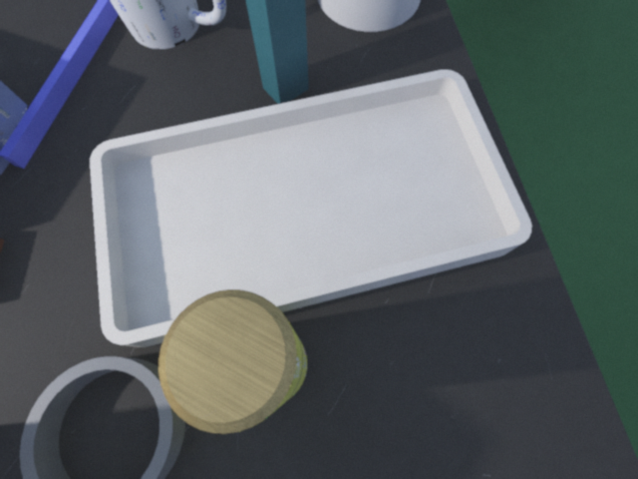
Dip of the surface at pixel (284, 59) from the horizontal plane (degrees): 90
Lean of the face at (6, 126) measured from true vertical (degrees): 0
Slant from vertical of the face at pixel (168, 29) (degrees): 4
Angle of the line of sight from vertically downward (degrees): 19
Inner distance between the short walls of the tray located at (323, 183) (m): 0.287
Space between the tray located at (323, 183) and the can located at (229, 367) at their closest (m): 0.007
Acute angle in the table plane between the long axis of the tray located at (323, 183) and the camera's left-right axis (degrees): 14
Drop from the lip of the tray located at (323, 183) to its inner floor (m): 0.021
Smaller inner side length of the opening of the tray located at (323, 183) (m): 0.141
